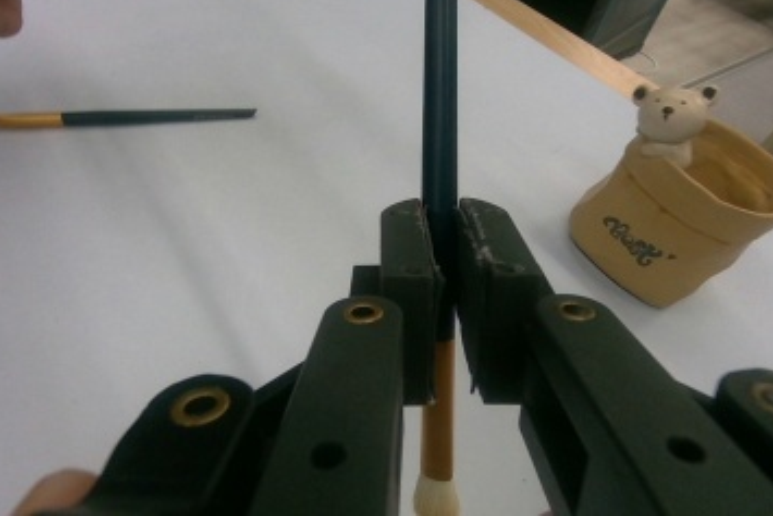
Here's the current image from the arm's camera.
What's the camera's distance to the smooth tan pot? Use cm. Answer in JSON. Answer: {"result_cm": 22}
narrower than 4.2 centimeters, the smooth tan pot? Answer in JSON. Answer: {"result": false}
